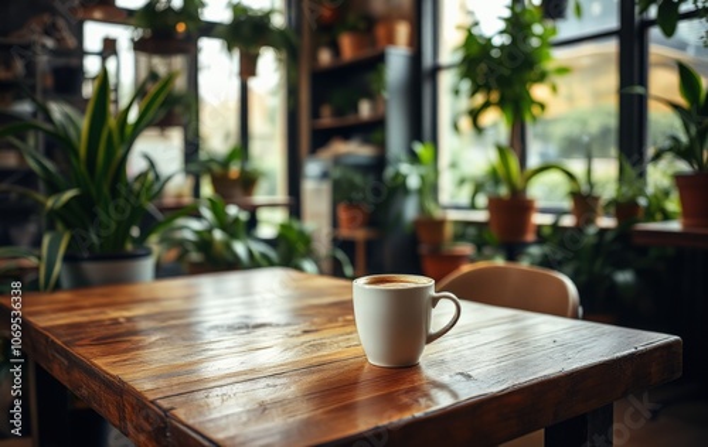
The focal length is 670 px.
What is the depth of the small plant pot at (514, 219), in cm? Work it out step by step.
Edge pixels: (489, 224), (535, 224)
Physical span: about 25.3 cm
Span in pixels = 535 - 489 = 46 px
Depth = focal length * physical span / span in pixels = 670 * 25.3 / 46 = 368.5 cm
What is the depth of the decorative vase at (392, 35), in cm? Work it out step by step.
Edge pixels: (373, 32), (411, 32)
Physical span: about 27.5 cm
Span in pixels = 411 - 373 = 38 px
Depth = focal length * physical span / span in pixels = 670 * 27.5 / 38 = 484.9 cm
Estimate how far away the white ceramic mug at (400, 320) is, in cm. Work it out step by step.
Edge pixels: (353, 315), (460, 315)
Physical span: about 14.2 cm
Span in pixels = 460 - 353 = 107 px
Depth = focal length * physical span / span in pixels = 670 * 14.2 / 107 = 88.9 cm
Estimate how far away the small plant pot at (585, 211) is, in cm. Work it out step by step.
Edge pixels: (580, 192), (580, 226)
Physical span: about 17.6 cm
Span in pixels = 226 - 192 = 34 px
Depth = focal length * physical span / span in pixels = 670 * 17.6 / 34 = 346.8 cm
